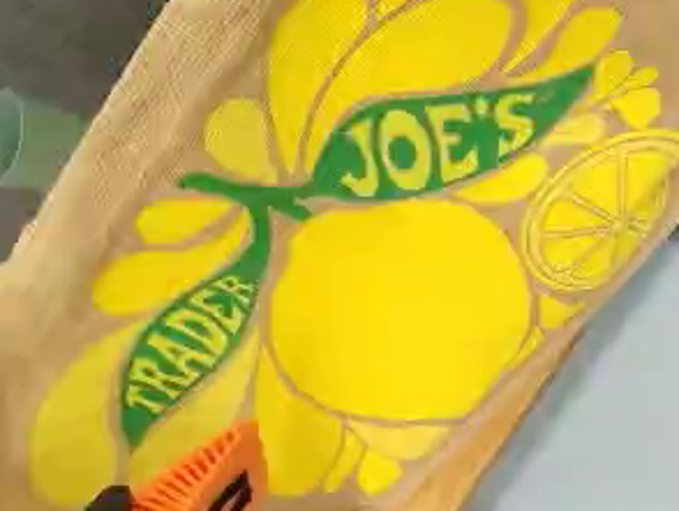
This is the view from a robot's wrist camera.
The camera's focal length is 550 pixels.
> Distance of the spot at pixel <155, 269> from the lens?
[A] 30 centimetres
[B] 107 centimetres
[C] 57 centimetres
A
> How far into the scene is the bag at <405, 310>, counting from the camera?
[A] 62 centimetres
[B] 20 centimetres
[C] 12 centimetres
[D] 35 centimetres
D
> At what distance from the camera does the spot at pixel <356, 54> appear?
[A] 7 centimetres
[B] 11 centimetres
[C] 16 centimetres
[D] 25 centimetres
D
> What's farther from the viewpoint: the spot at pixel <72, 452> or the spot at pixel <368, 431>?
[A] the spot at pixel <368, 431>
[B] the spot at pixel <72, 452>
A
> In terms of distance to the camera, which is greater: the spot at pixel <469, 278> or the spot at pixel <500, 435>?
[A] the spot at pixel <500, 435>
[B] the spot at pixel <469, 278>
A
